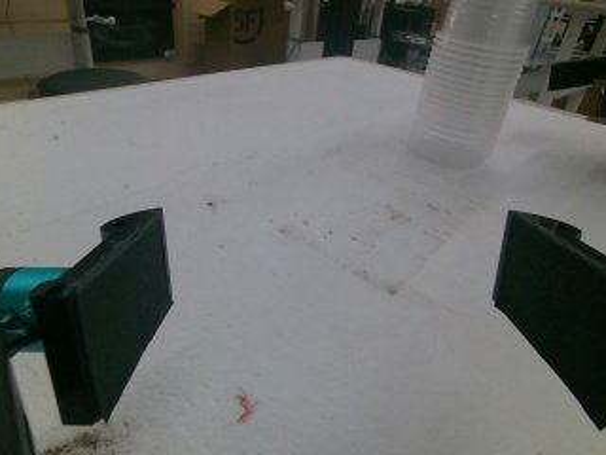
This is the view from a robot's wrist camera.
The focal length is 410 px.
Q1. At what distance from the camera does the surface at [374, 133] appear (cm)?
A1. 39.3 cm

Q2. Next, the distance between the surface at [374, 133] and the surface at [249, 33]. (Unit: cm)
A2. 217.1 cm

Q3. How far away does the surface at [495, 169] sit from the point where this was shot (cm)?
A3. 34.9 cm

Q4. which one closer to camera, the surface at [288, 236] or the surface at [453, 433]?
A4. the surface at [453, 433]

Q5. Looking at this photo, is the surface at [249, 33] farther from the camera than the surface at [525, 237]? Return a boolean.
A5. true

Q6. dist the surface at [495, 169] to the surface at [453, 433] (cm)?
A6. 26.3 cm

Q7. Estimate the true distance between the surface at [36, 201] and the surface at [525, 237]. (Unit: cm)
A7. 24.9 cm

